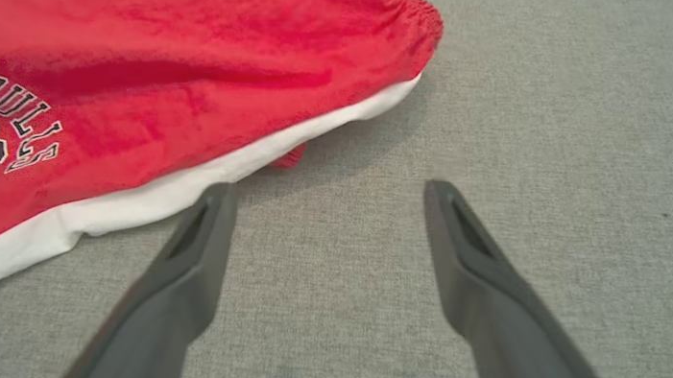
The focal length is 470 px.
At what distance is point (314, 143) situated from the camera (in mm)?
248

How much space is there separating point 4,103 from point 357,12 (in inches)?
7.17

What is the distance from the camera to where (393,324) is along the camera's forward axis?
204mm

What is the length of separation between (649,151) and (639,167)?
1.5cm

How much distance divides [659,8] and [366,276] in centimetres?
30.2

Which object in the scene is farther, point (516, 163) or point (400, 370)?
point (516, 163)

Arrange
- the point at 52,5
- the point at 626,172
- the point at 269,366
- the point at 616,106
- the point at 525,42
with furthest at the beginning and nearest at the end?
the point at 525,42, the point at 616,106, the point at 626,172, the point at 52,5, the point at 269,366

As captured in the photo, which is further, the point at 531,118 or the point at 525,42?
the point at 525,42

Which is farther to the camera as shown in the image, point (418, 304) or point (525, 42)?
point (525, 42)

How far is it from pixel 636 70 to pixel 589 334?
0.178m

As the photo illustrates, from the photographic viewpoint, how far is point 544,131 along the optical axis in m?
0.261

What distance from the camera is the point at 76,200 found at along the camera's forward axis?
208mm

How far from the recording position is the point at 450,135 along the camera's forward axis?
10.08 inches

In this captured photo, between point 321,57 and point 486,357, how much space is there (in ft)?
0.583

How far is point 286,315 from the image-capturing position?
20.3 cm

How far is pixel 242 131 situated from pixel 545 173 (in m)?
0.155

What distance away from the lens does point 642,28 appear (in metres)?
0.321

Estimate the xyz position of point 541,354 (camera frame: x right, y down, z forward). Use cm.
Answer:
(2.9, 2.3, 7.0)

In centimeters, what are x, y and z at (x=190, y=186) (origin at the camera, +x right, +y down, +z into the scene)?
(-6.4, -0.1, 20.6)

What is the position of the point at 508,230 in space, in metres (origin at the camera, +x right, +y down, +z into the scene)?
(0.080, 0.019, 0.228)

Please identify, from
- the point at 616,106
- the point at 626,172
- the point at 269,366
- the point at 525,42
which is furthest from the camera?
the point at 525,42

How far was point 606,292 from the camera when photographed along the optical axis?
216 mm

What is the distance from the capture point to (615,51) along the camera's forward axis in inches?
11.98
